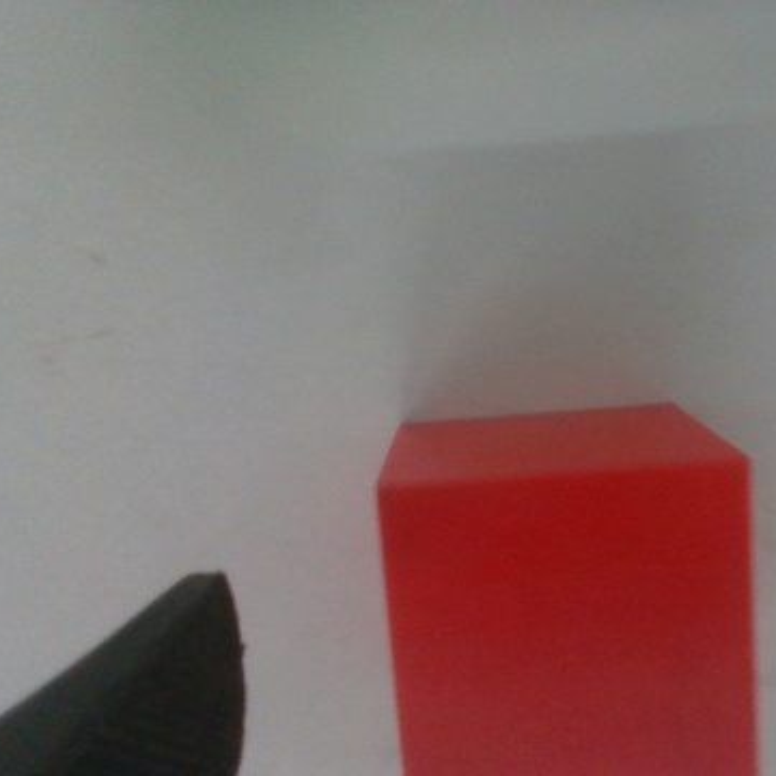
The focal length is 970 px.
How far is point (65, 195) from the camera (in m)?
0.159
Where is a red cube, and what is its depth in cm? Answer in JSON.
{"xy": [563, 516], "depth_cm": 13.0}
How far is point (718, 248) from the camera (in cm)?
17.0
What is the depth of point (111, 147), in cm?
15.8
